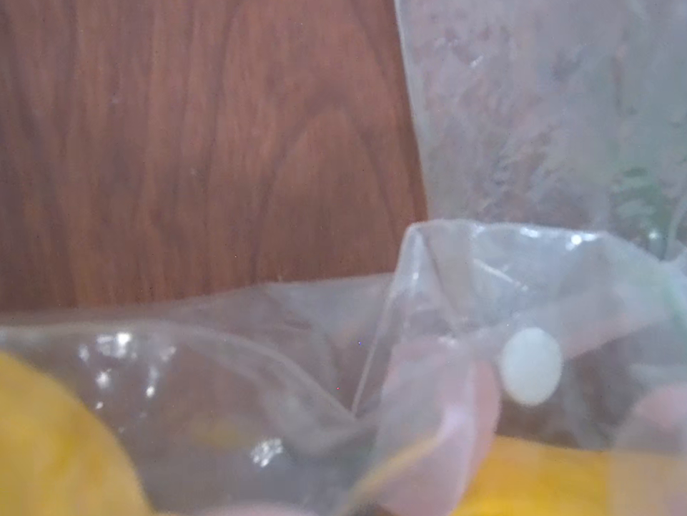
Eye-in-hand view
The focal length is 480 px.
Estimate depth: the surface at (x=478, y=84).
I'd say 0.106 m.
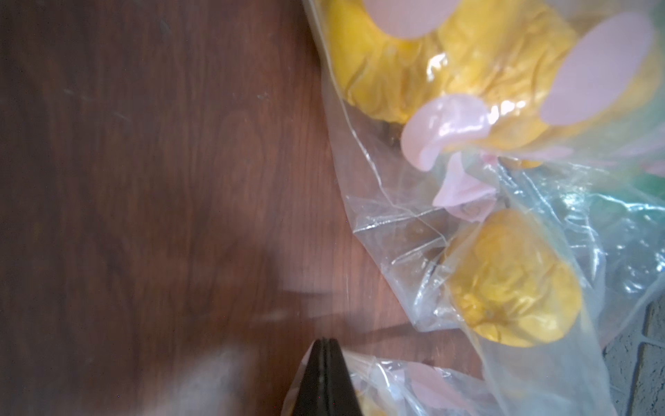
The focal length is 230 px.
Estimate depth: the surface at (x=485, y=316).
I'd say 0.127 m.
